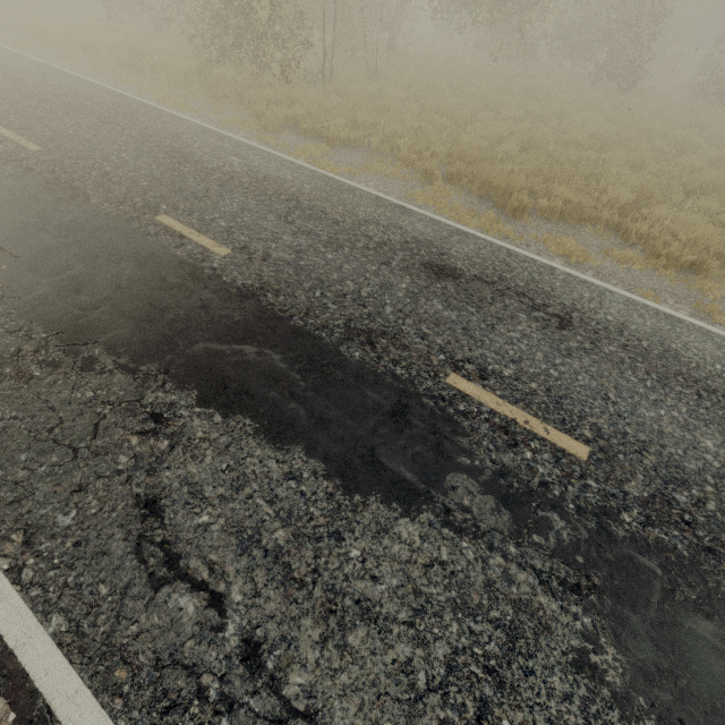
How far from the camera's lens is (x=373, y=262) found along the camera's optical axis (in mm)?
5367

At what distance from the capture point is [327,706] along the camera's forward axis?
217 centimetres

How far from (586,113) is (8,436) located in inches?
727

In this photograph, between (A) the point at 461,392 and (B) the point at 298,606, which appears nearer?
(B) the point at 298,606

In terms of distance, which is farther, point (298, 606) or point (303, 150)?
point (303, 150)

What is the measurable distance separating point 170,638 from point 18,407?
250 cm

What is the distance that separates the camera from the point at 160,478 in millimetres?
2961

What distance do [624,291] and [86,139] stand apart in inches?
407

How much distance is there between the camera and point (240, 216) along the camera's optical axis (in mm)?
5836

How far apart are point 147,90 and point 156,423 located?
1201 cm

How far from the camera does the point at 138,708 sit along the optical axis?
2.11 metres

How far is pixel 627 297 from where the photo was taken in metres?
5.67

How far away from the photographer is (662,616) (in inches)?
103

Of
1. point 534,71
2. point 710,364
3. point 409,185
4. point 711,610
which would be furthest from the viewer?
point 534,71

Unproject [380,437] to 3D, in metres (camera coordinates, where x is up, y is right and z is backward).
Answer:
(-0.70, 0.16, -3.38)

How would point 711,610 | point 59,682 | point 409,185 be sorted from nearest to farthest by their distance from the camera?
point 59,682, point 711,610, point 409,185

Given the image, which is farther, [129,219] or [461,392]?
[129,219]

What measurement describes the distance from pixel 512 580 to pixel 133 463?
3141mm

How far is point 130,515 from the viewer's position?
276cm

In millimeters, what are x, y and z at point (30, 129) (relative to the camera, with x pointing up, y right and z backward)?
(4658, -6653, -7254)

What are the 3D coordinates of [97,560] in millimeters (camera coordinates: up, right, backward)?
(-1399, -1873, -2566)

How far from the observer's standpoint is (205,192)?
629 centimetres

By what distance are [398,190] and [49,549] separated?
26.0ft
